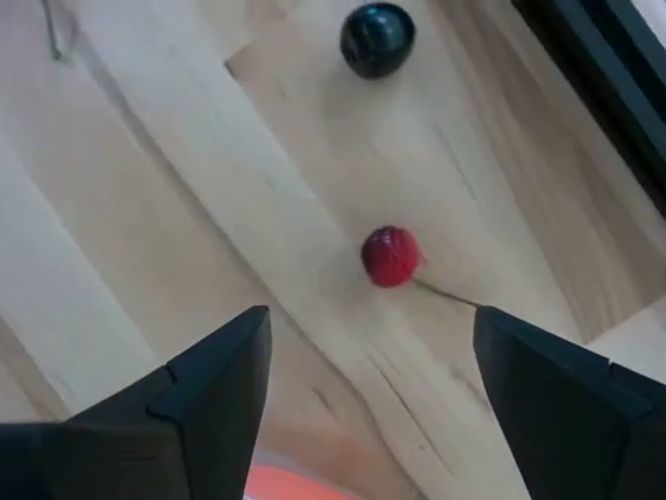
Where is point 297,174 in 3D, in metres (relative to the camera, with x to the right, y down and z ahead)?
(-0.013, -0.028, 0.169)

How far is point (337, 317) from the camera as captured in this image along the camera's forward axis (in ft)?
0.560

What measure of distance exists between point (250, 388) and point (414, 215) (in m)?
0.100

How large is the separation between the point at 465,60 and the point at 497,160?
0.124 feet

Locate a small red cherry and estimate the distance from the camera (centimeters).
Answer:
(390,257), 15.2 centimeters

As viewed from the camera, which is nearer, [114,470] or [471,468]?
[114,470]

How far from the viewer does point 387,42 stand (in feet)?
0.481

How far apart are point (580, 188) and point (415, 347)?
83mm

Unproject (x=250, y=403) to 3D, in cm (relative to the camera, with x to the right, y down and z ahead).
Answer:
(-1.6, 2.9, 8.7)

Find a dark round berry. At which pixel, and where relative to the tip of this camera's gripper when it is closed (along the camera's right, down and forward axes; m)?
[378,36], offset (0.002, -0.087, 0.037)

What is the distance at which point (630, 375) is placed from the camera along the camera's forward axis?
7.0cm

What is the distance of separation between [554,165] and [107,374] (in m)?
0.188

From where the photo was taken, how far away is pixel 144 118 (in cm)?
17.4

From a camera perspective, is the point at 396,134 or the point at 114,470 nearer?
the point at 114,470

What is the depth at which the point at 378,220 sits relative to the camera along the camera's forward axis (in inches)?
6.61

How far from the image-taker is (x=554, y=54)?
158mm

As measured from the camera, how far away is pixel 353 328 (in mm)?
171

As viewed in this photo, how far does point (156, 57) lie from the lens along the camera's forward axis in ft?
0.564
